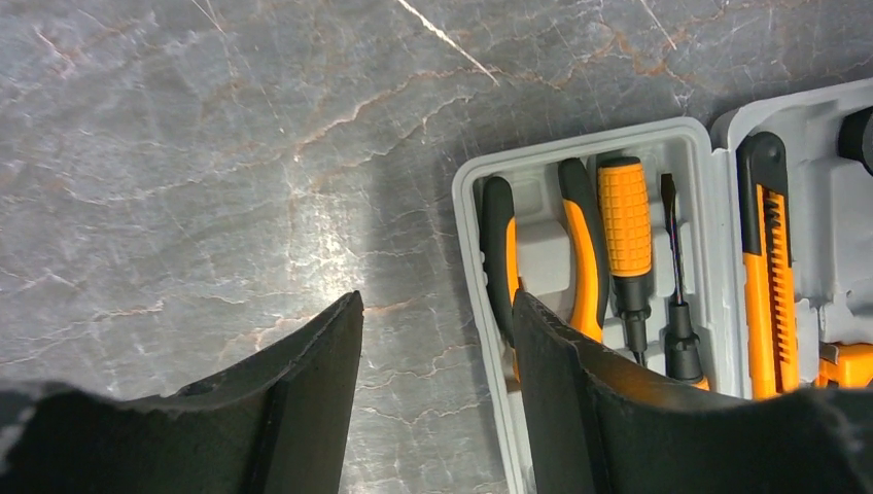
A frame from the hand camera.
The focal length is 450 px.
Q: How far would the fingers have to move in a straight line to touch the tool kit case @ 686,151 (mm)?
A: 142 mm
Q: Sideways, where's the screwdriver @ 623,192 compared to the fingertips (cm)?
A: right: 8.4 cm
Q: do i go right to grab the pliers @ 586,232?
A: yes
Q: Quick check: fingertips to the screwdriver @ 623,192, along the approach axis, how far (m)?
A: 0.068 m
